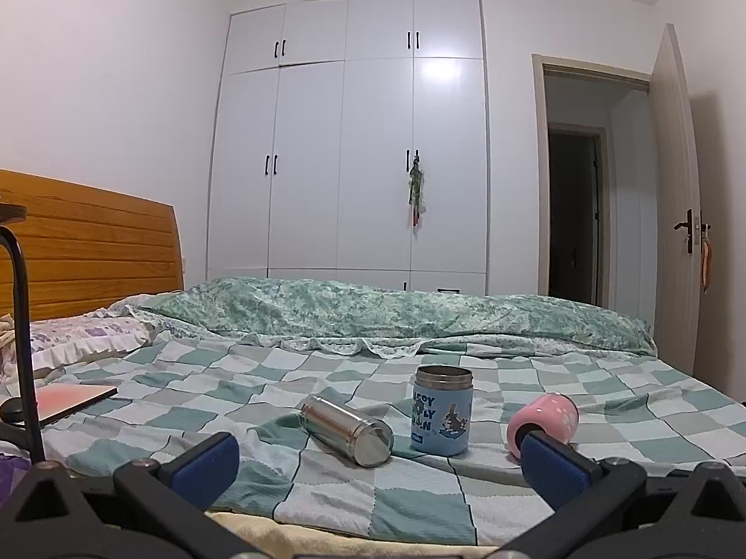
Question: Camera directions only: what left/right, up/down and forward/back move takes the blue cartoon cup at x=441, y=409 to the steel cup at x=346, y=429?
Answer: Left by 12.0cm, then down by 2.3cm, then back by 1.0cm

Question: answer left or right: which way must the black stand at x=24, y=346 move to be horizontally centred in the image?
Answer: Right

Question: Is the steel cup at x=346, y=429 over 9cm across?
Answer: No

